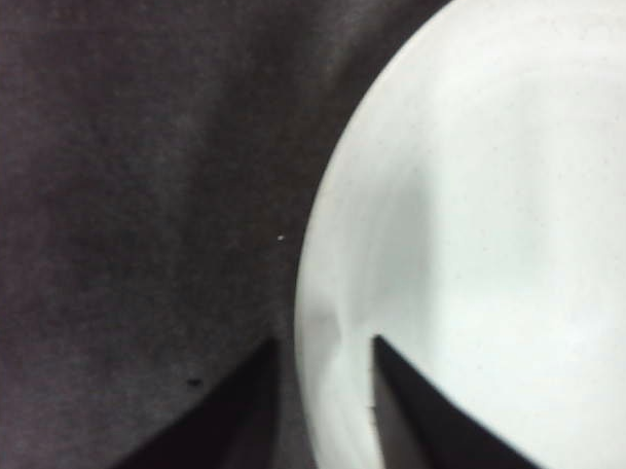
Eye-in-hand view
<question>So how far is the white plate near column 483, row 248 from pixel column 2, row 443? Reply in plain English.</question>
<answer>distance from the white plate near column 483, row 248 to pixel column 2, row 443 is roughly 14.5 cm</answer>
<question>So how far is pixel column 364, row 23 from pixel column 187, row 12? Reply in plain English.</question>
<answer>distance from pixel column 364, row 23 to pixel column 187, row 12 is roughly 5.0 cm</answer>
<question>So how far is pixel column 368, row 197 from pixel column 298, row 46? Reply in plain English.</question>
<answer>distance from pixel column 368, row 197 to pixel column 298, row 46 is roughly 4.9 cm</answer>
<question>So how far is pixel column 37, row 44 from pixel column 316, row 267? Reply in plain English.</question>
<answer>distance from pixel column 37, row 44 to pixel column 316, row 267 is roughly 9.2 cm</answer>
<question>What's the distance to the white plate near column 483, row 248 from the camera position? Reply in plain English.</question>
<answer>The distance between the camera and the white plate near column 483, row 248 comes out to 14.4 cm.</answer>
